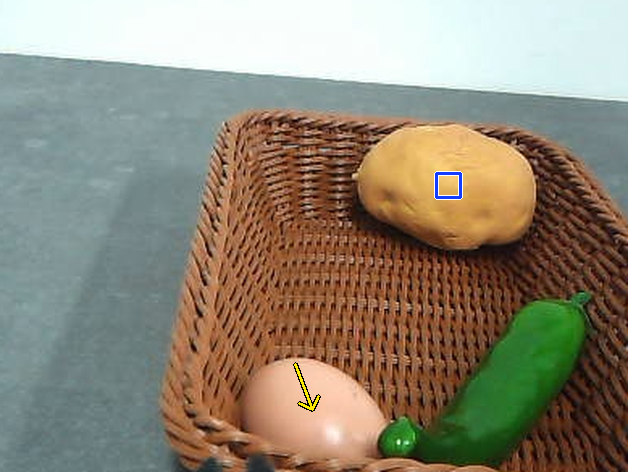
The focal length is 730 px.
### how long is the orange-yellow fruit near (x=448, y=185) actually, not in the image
3.6 in

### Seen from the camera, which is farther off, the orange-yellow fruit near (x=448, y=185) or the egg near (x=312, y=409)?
the orange-yellow fruit

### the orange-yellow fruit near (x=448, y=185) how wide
2.5 in

